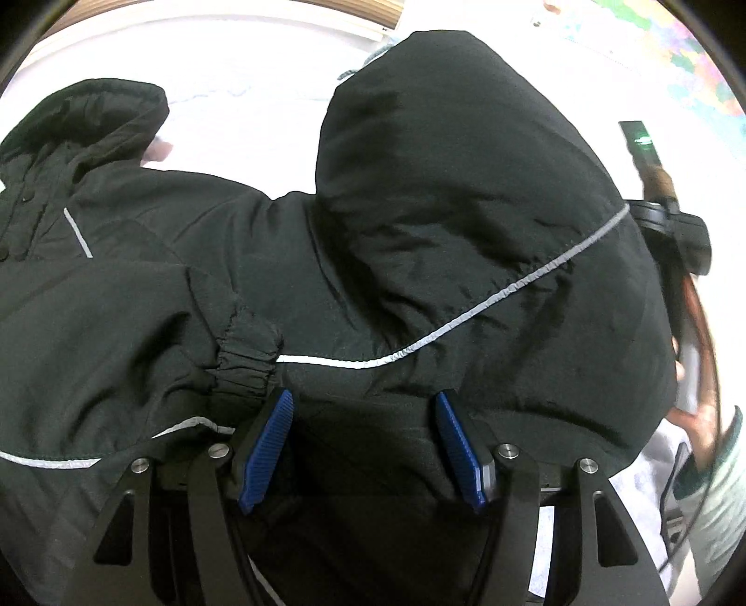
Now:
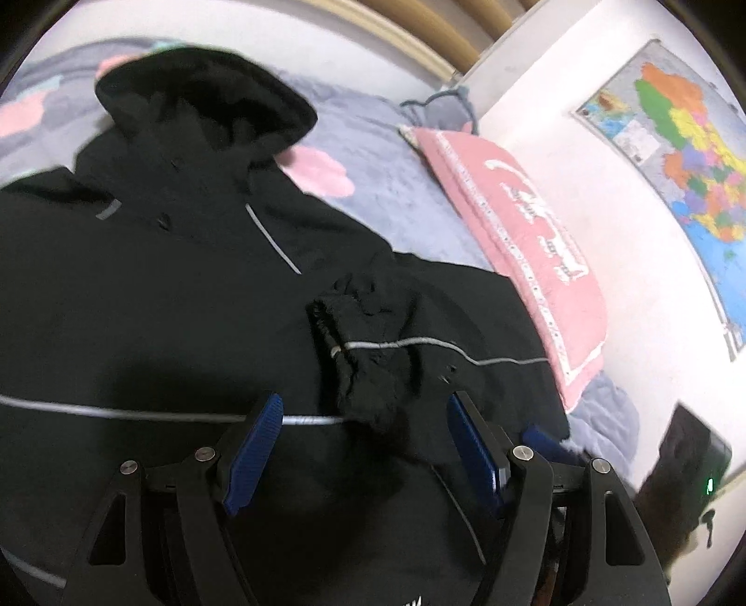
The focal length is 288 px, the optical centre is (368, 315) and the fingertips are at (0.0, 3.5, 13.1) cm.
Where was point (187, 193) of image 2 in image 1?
[24, 220]
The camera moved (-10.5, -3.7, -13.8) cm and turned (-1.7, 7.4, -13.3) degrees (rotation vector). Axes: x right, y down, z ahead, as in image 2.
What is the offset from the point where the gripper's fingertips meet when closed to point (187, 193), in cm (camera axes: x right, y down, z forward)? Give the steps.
In image 1: (24, 220)
Lens distortion: too large to triangulate
Depth by eye ≈ 18.3 cm
Right of the camera ≈ -14.5 cm
Down from the camera ≈ -9.8 cm
From the fingertips = (right, down, depth) − fingertips = (-14.5, -9.8, 18.3) − (0.0, 3.5, 13.1) = (-14.5, -13.3, 5.2) cm
Between the fingers? no
